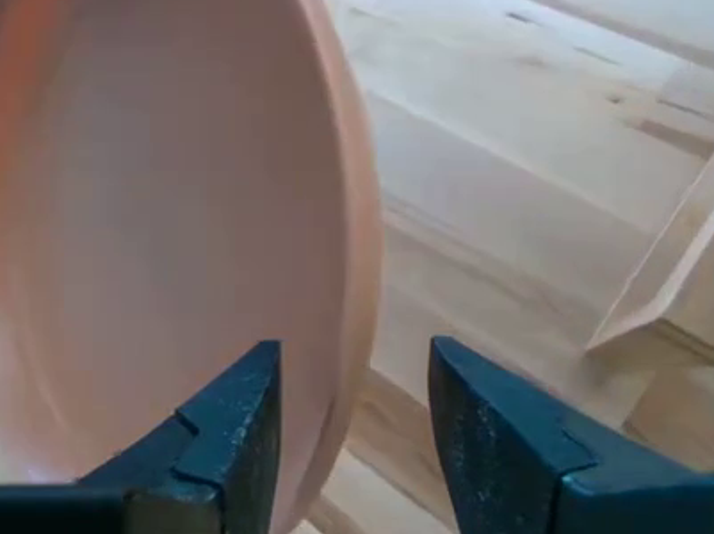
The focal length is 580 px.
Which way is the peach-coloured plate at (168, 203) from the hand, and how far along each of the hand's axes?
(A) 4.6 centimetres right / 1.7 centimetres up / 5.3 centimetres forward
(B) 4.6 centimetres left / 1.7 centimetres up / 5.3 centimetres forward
B
